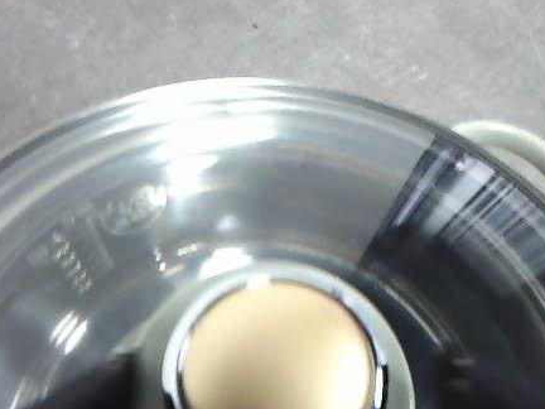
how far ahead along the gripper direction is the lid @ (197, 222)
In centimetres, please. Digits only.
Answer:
8.8
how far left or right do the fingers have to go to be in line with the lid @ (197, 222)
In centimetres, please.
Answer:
3.3 left
